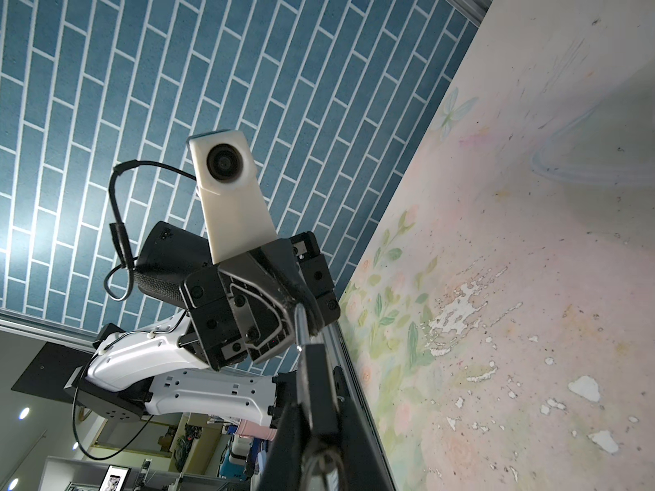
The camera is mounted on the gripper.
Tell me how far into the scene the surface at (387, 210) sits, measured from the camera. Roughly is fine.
approximately 26 inches
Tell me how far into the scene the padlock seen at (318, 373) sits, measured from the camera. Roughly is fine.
approximately 3 inches
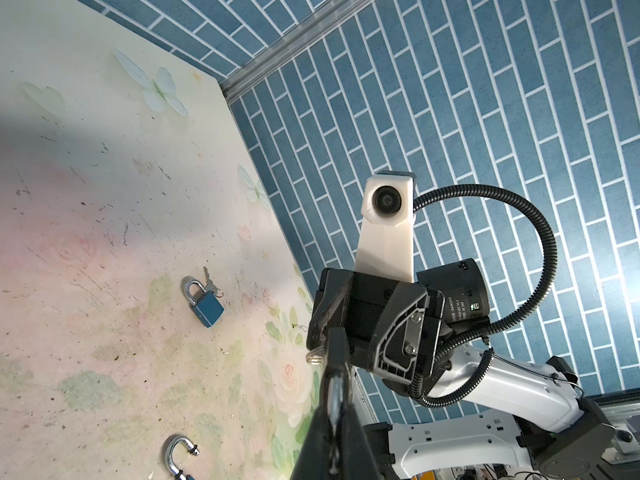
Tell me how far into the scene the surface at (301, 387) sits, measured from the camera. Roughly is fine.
approximately 21 inches
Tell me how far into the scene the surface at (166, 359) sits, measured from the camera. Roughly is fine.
approximately 12 inches
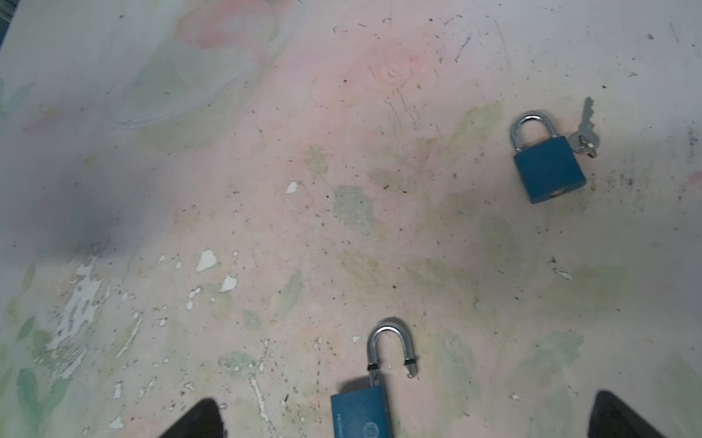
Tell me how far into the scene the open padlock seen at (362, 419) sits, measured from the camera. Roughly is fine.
approximately 10 inches
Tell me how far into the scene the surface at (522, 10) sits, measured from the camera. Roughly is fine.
approximately 12 inches
